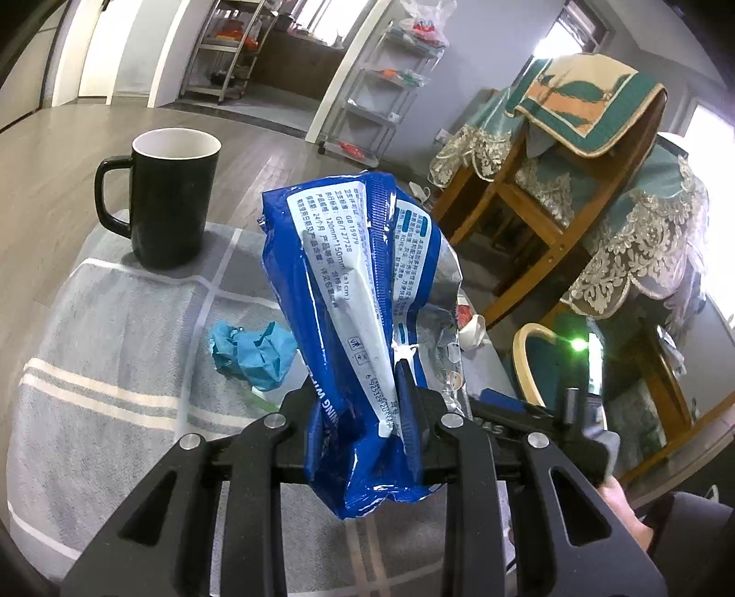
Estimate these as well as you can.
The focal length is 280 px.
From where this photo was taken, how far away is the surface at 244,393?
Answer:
18.6 cm.
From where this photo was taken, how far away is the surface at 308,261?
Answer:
9.4 cm.
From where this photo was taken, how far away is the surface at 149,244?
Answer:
19.2 cm.
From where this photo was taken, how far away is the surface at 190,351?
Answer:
18.1 cm.
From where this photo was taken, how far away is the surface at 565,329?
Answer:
15.9 cm.
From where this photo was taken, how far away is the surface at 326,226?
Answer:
9.8 cm.
